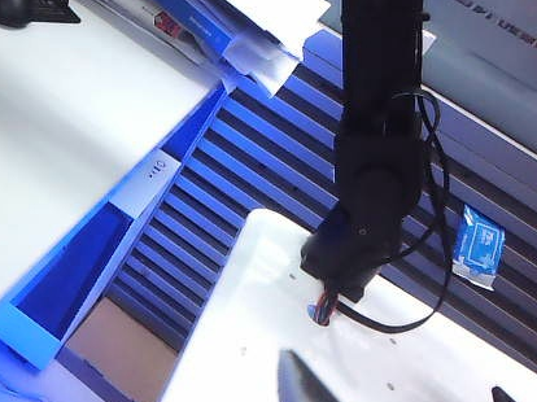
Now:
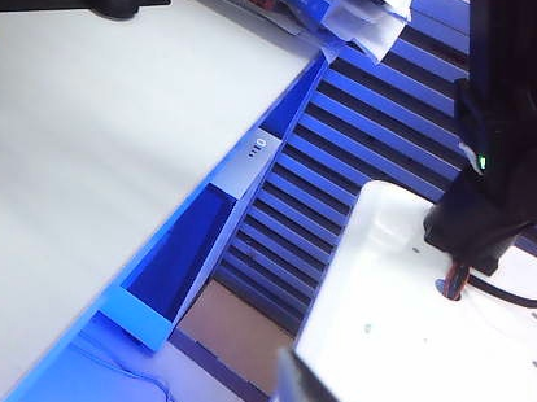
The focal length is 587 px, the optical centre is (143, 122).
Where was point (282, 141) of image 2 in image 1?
[180, 164]
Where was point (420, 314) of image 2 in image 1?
[292, 337]
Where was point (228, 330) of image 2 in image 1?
[117, 348]
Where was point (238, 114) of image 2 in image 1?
[138, 137]
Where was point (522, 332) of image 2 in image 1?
[380, 356]
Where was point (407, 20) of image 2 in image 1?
[300, 59]
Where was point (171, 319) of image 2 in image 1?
[60, 337]
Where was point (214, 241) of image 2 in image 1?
[108, 260]
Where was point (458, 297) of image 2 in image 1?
[327, 322]
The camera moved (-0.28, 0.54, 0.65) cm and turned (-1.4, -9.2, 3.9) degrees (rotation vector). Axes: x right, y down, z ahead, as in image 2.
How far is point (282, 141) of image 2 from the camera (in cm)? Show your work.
In image 1: (180, 164)
Lens distortion: small
With the camera's turn undone = (180, 164) rotated by (1.4, 9.2, -3.9) degrees = (279, 144)
Disparity in x = 279 - 282 = -3 px, too small to triangulate
Depth ≈ 112.3 cm
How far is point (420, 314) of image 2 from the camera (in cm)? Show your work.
In image 1: (292, 337)
Lens distortion: small
With the camera's turn undone = (292, 337) rotated by (1.4, 9.2, -3.9) degrees = (411, 318)
Disparity in x = 411 - 420 = -9 px, too small to triangulate
Depth ≈ 41.7 cm
